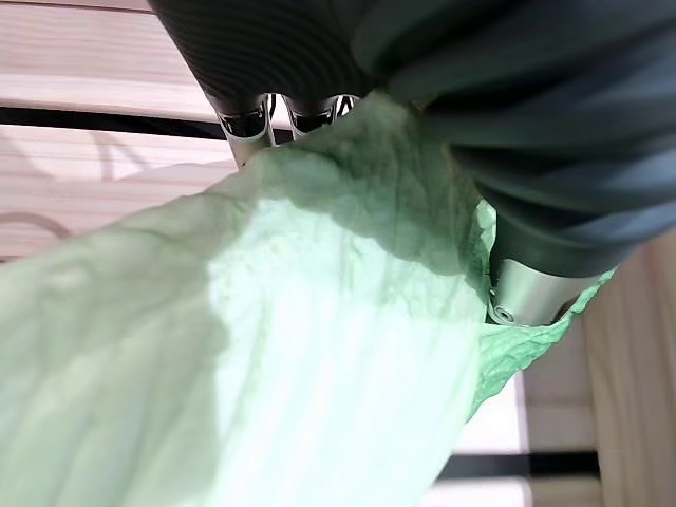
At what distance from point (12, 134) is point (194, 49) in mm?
240

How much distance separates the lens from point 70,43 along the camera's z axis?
214 mm

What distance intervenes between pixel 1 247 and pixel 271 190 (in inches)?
8.93

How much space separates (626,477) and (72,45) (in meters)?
0.407

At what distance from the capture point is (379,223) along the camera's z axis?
90 millimetres

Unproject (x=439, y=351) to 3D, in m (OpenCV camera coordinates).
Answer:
(0.025, 0.021, 0.089)

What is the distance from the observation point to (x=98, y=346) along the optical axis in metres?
0.066

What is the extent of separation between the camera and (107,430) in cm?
6.4

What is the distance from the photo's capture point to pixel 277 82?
0.244ft

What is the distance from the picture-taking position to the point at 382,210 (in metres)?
0.091

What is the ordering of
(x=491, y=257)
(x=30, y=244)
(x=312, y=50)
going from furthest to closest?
(x=30, y=244) > (x=491, y=257) > (x=312, y=50)

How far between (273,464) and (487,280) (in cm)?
7.2

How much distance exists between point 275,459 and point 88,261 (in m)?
0.058

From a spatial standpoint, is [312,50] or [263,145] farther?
[263,145]

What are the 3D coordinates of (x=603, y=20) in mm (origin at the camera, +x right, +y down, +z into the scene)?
(24, -23, 30)

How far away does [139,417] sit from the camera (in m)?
0.067

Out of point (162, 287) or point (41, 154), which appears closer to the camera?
point (162, 287)

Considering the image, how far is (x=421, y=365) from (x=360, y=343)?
0.69 inches

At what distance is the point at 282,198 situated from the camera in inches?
3.36

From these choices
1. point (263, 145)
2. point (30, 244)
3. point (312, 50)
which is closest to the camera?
point (312, 50)

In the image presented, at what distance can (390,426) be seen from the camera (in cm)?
8.4

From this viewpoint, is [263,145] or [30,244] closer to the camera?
[263,145]

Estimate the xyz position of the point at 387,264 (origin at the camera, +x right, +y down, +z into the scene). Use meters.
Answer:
(0.011, -0.002, 0.090)
